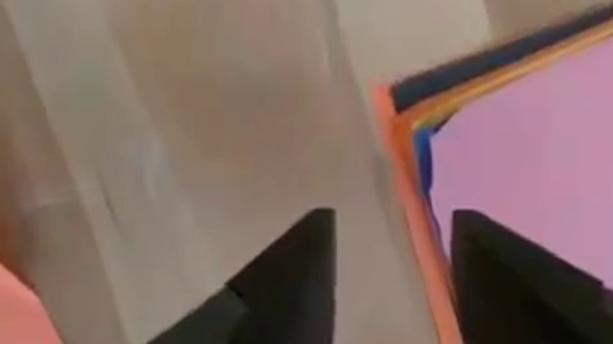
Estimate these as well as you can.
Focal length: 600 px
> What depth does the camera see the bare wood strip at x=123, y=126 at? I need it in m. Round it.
0.14 m
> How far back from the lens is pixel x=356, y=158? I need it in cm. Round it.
15 cm
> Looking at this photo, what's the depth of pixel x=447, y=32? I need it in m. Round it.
0.15 m
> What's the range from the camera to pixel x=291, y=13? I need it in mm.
142 mm
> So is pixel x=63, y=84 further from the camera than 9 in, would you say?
nope
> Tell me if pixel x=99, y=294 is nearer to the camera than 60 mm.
nope
